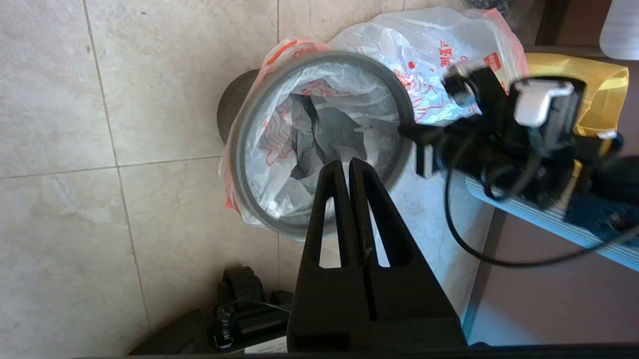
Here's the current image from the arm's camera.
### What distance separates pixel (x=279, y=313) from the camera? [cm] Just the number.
61.0

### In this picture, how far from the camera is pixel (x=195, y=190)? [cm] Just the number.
65.8

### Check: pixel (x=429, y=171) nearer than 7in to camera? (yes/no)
no

